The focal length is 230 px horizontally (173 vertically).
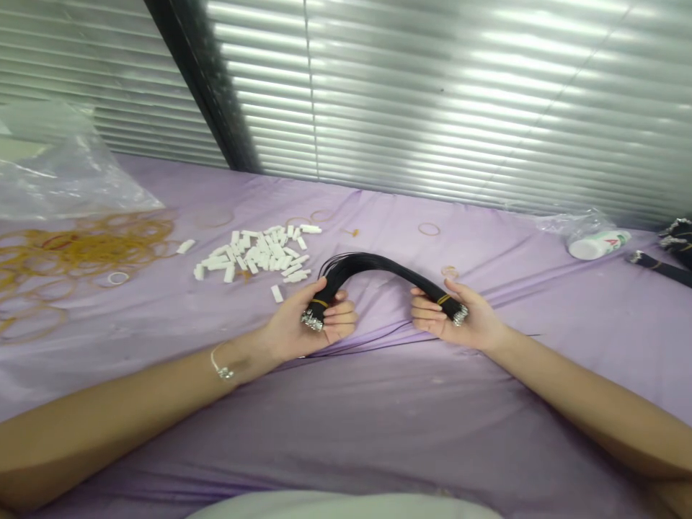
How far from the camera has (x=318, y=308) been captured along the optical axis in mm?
265

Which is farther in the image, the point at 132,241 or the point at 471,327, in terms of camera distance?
the point at 132,241

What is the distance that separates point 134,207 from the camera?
41.0cm

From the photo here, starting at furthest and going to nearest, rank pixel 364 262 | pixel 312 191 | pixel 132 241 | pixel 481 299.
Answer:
pixel 312 191, pixel 132 241, pixel 364 262, pixel 481 299

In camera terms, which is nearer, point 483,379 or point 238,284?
point 483,379

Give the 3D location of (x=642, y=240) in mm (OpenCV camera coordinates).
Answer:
(667, -58, 439)

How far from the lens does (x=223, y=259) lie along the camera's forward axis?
356 mm

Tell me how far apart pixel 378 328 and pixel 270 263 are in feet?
0.661

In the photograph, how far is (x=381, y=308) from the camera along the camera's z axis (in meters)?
0.313

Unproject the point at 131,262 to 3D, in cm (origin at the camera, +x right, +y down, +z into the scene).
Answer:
(-29.7, 0.5, 35.3)

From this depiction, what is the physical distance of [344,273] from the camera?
31.2 cm

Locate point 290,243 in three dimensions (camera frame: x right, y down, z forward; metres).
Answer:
(-0.090, -0.034, 0.387)

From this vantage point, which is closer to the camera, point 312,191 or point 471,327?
point 471,327

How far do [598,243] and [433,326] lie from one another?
1.304 feet

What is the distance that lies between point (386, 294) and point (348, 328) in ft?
0.306

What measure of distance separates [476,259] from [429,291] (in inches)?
6.38

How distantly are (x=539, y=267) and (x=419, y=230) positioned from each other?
0.238 meters

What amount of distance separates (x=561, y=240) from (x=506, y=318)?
0.947ft

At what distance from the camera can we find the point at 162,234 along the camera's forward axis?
39.5cm

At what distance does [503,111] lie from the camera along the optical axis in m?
0.345

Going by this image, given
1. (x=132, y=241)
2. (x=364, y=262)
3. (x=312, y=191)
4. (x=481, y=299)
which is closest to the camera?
(x=481, y=299)

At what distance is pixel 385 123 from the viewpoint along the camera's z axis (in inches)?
17.40

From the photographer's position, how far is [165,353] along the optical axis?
28.4cm
